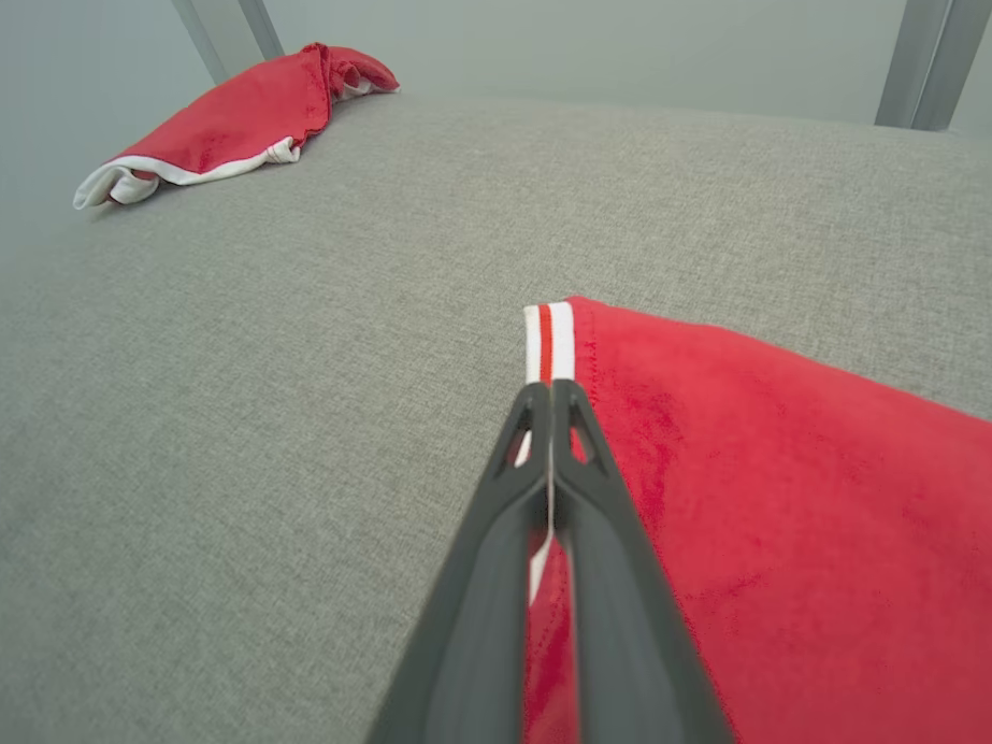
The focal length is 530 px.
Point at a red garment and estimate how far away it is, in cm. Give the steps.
Position in the image: (243, 129)
Opposite edges: (116, 201), (373, 58)
Size in the image = √((373 - 116)² + (201 - 58)²) = 294 px
True size ≈ 23.2 cm
Depth = focal length × true size / size in the image = 530 × 23.2 / 294 = 41.8 cm
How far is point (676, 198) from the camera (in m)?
0.260
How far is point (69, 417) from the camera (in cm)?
23.5
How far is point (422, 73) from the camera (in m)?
0.778
